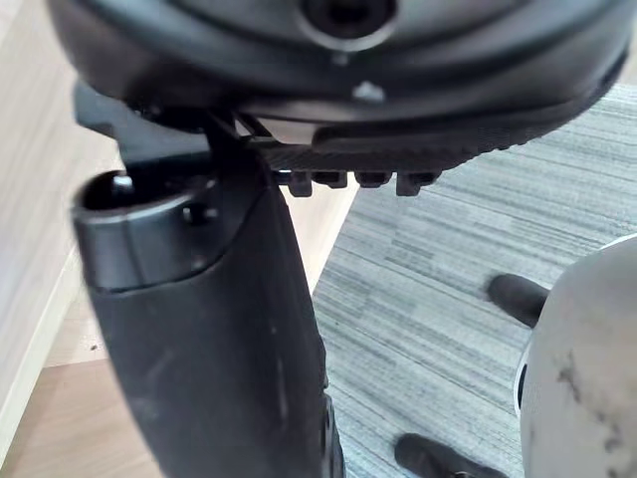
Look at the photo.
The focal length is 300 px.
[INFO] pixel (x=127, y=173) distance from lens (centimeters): 5.4
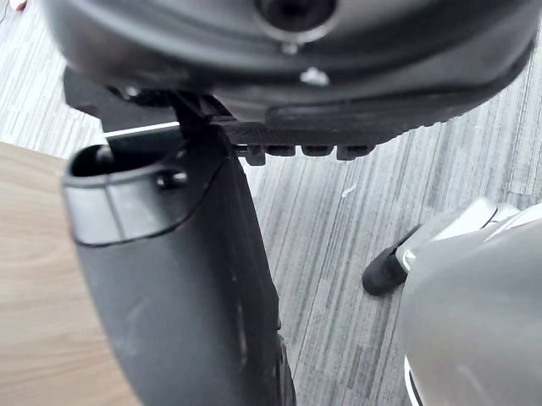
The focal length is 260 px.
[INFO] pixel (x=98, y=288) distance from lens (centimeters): 5.2
